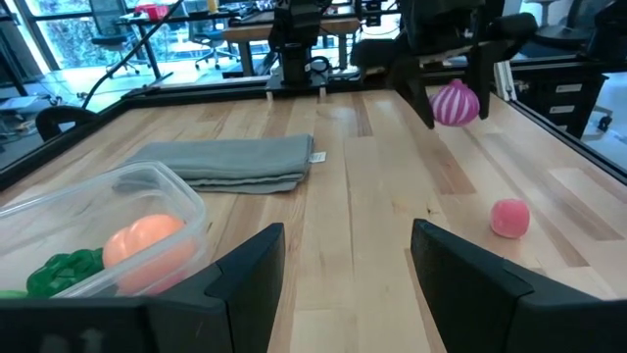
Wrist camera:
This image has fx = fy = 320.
To close the horizontal gap between the pepper located at x=66, y=269 and the gripper by moving only the gripper, should it be shifted left or right?

left

Which direction in the picture, right or left, would the pepper located at x=66, y=269 travel if it were pushed directly toward the gripper?

right

